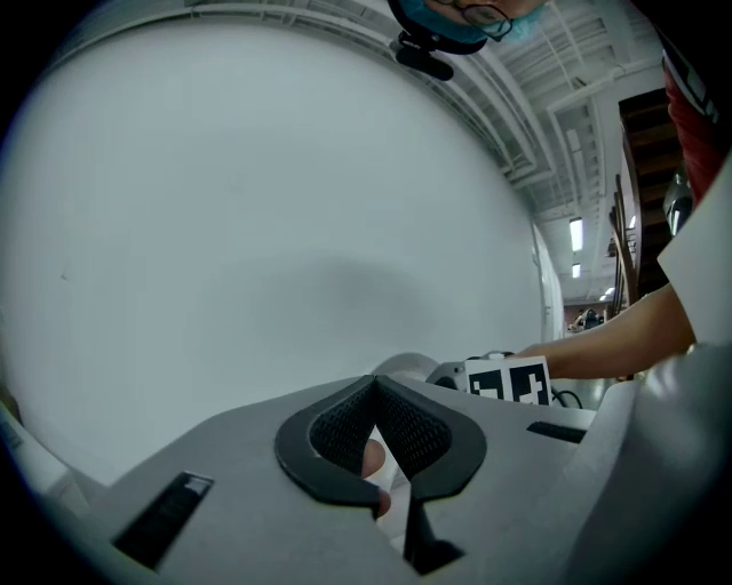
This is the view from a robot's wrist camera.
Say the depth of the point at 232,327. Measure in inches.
The point at 232,327 sits about 8.8 inches away.

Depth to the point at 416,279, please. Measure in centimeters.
Maybe 41.2 centimeters.

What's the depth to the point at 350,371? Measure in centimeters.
The point at 350,371 sits about 30.5 centimeters away.

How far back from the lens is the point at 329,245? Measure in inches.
I'd estimate 12.4 inches.

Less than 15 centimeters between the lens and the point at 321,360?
nope

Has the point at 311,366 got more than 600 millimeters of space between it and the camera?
nope

